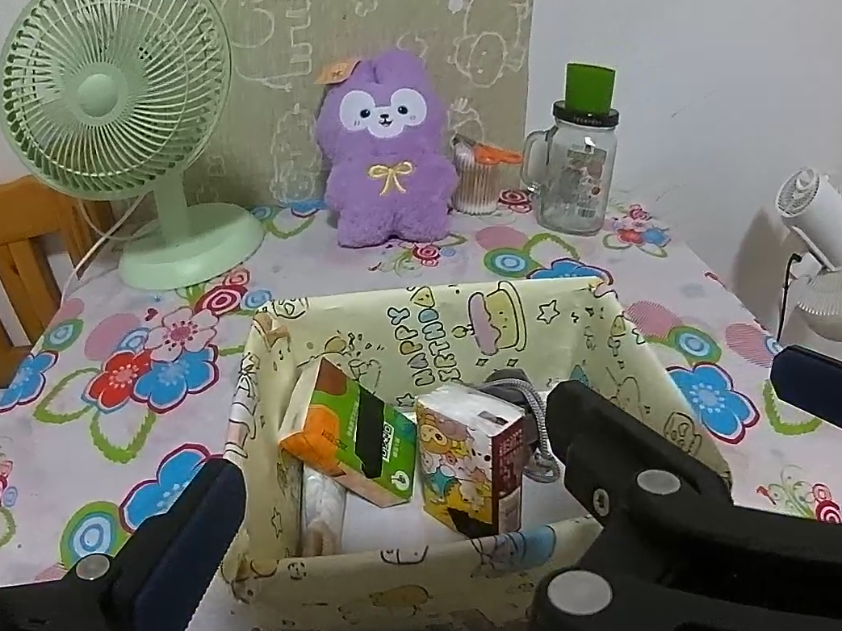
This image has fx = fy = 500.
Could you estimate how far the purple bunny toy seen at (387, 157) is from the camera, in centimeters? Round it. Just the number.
47
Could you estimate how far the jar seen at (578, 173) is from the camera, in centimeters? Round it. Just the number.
50
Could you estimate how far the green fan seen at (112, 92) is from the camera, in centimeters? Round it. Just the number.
29
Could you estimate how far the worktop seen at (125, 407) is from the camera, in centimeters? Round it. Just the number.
32
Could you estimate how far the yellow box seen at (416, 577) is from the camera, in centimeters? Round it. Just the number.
14
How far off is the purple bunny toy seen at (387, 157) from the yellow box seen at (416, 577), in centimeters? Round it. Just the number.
41
